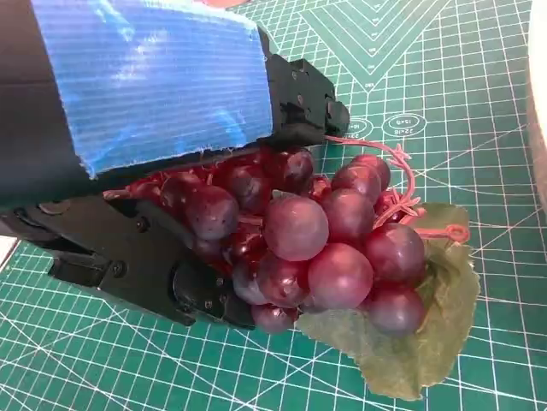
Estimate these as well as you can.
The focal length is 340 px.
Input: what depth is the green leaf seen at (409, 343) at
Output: 0.104 metres
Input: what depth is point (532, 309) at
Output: 0.111 metres
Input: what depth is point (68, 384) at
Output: 0.154 metres
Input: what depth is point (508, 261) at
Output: 0.122 metres
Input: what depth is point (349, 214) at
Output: 0.101 metres
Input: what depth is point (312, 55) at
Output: 0.243 metres
